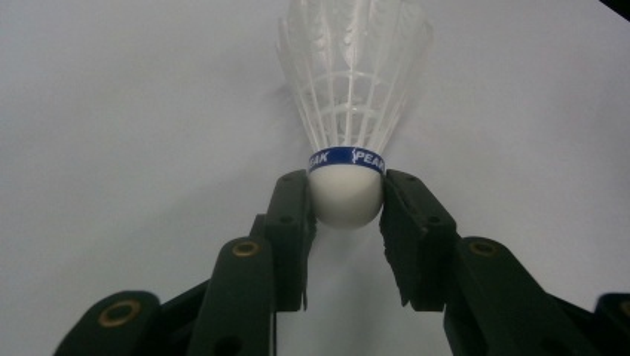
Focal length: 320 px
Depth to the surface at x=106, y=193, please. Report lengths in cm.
11.5 cm
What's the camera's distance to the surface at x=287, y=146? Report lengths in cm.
14.3 cm
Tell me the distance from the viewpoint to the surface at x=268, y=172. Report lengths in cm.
13.5 cm
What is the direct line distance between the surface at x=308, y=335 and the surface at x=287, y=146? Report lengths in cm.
7.7 cm
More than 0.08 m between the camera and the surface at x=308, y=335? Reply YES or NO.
YES
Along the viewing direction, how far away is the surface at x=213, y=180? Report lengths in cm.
12.8 cm
